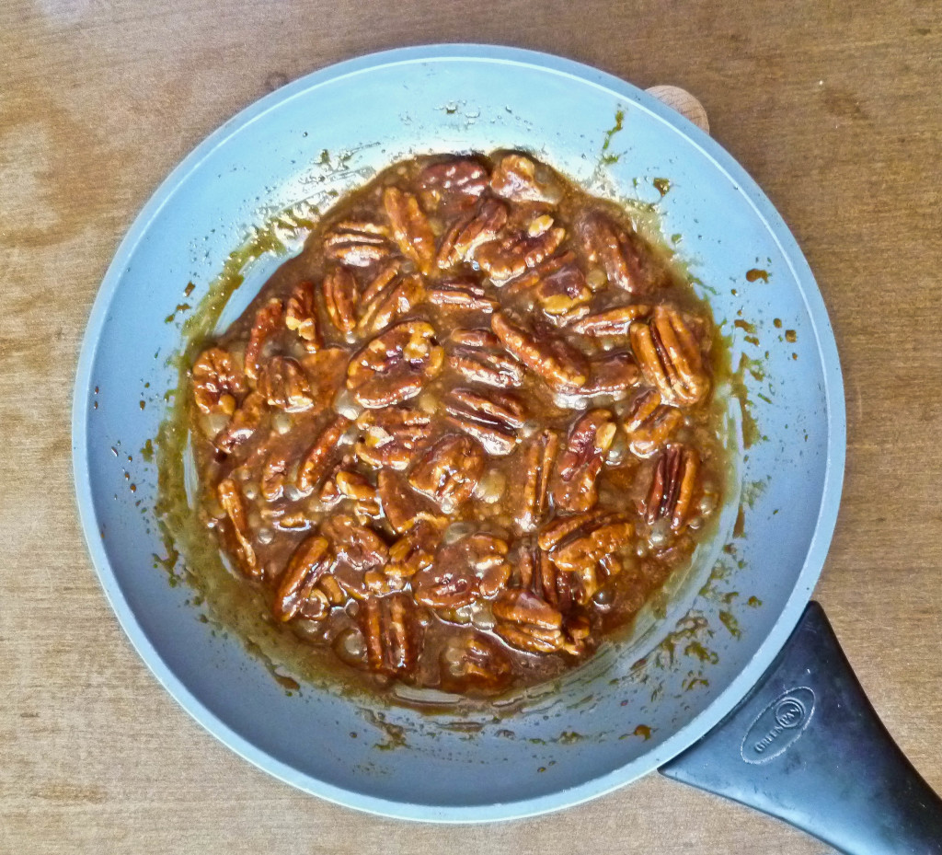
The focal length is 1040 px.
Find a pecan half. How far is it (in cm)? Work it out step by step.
Location: (583, 461)
Edges: (566, 509), (601, 410)
Span in the image = sqrt((601 - 566)**2 + (509 - 410)**2) = 105 px
Actual span ~ 3.1 cm
Distance = focal length * actual span / span in the image = 1040 * 3.1 / 105 = 30.7 cm
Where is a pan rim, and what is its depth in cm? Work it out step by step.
Location: (784, 616)
Edges: (140, 220), (784, 638)
Span in the image = sqrt((784 - 140)**2 + (638 - 220)**2) = 768 px
Actual span ~ 21.1 cm
Distance = focal length * actual span / span in the image = 1040 * 21.1 / 768 = 28.6 cm
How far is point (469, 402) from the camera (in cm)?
30.7
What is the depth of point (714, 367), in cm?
31.3
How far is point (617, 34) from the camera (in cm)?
32.1
